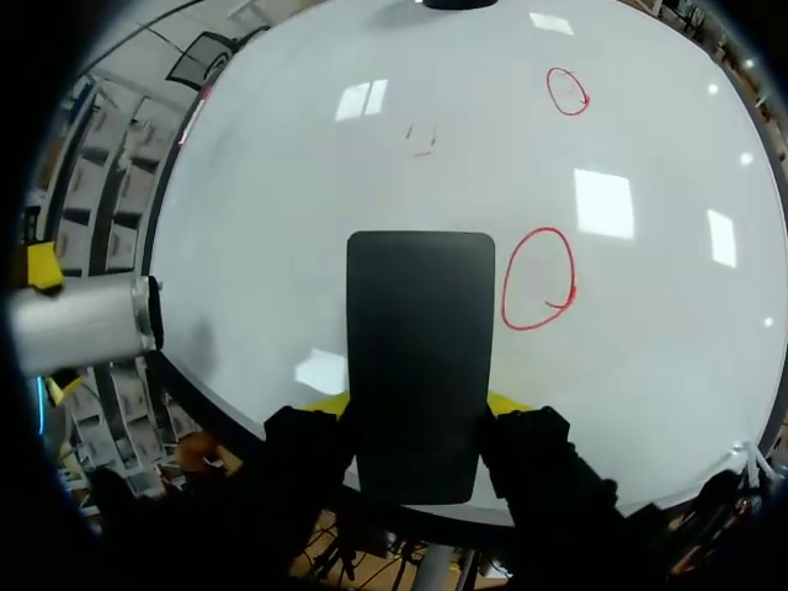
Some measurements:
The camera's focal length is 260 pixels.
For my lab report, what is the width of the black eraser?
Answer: approx. 4.8 cm
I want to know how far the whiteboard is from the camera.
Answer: approx. 15.8 cm
